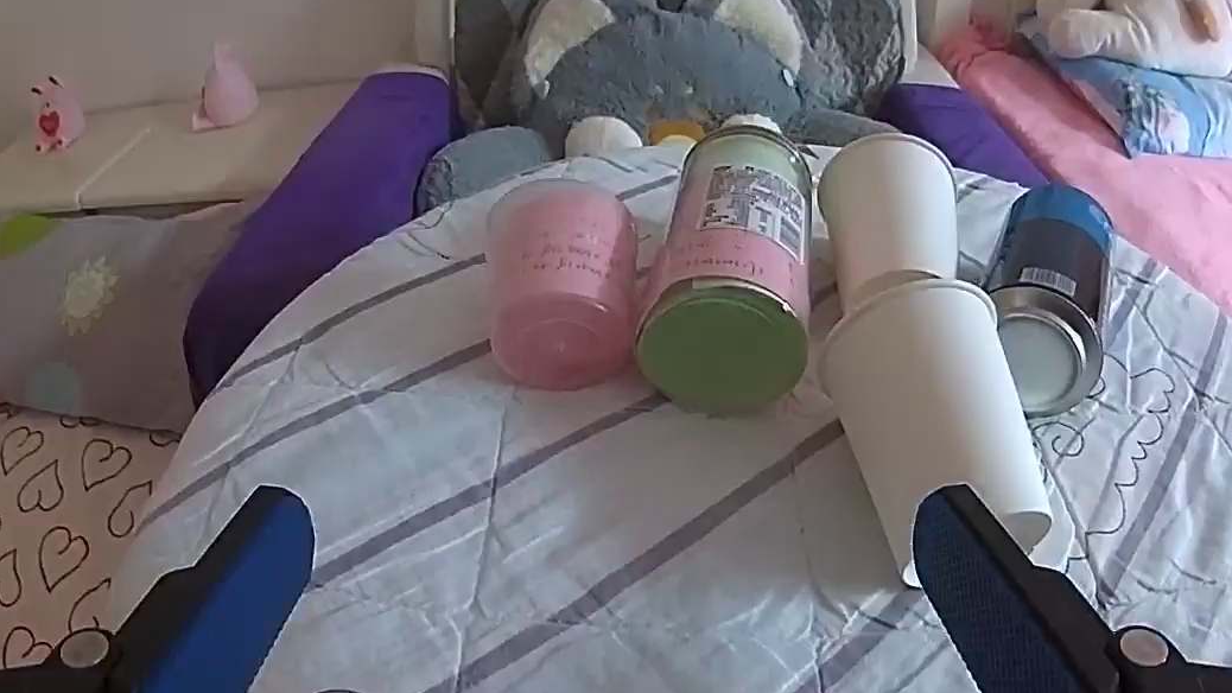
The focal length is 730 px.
object width the pink-and-green can at (724, 294) - 2 inches.
object width the pink tub at (561, 288) - 2 inches.
depth reading for the pink tub at (561, 288) - 11 inches.
the white nightstand at (127, 166) z distance from camera - 42 inches.
the pink tub at (561, 288) max extent - 3 inches.
foreground pick, the grey plush at (660, 64) vs the pink-and-green can at (724, 294) - The pink-and-green can.
